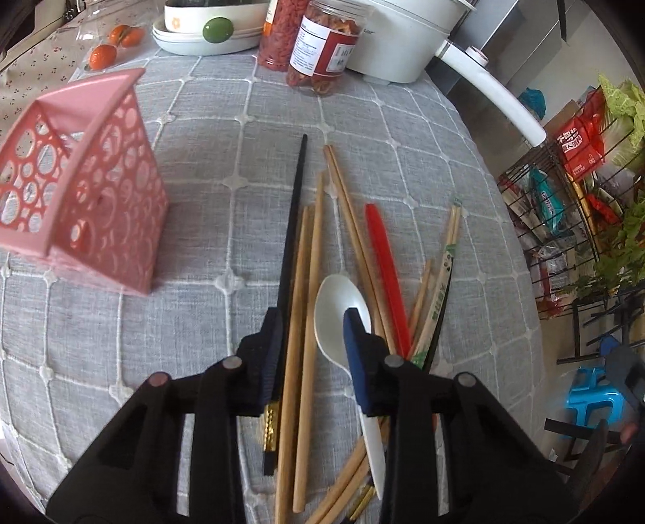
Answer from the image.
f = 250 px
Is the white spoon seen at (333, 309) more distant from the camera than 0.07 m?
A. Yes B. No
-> A
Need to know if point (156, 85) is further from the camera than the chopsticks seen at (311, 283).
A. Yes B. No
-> A
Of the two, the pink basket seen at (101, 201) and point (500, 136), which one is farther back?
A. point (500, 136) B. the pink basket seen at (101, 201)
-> A
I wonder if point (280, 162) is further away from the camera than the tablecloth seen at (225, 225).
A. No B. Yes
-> B
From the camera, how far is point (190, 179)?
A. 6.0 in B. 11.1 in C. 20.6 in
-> A
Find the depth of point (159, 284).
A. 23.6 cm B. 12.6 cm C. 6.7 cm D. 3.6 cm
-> B
